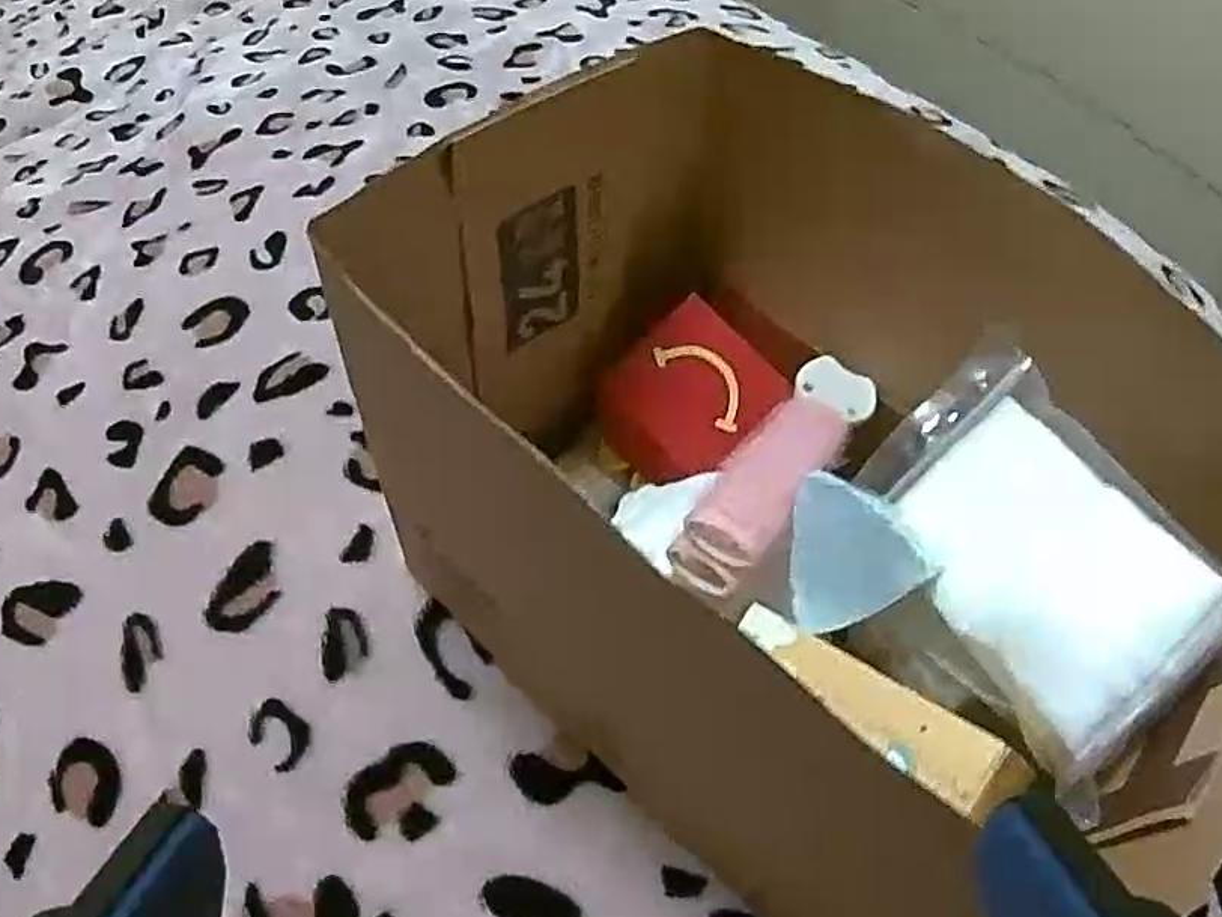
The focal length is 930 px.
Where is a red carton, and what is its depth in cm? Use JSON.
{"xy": [686, 404], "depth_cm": 30.1}
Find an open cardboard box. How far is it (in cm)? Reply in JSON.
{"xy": [777, 812], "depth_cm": 19.9}
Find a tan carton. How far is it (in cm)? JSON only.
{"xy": [915, 722], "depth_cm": 20.0}
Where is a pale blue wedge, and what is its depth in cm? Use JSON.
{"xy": [855, 562], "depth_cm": 23.1}
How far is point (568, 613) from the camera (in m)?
0.22
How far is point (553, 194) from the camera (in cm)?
25.1
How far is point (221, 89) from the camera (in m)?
0.60
